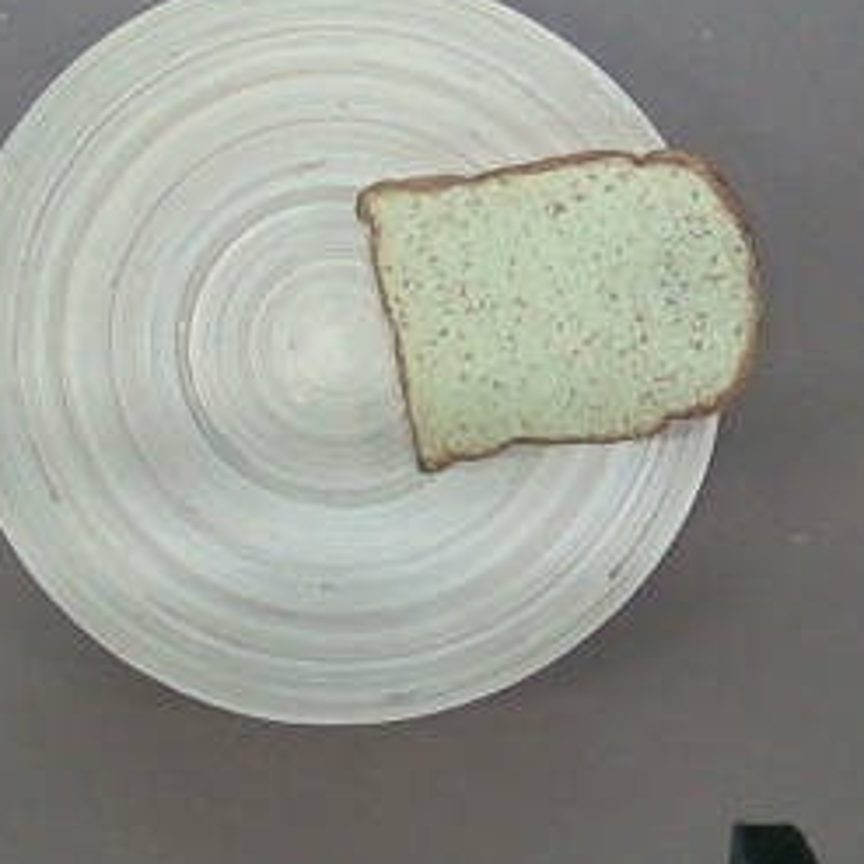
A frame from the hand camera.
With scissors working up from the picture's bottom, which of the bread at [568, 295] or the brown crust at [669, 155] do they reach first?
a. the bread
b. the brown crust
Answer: a.
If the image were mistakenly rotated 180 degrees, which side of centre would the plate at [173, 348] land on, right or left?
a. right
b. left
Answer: a.
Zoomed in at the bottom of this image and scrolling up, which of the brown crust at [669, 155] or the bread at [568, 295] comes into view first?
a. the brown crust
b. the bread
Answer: b.
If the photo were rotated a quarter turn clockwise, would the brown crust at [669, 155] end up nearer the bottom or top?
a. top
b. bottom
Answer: b.
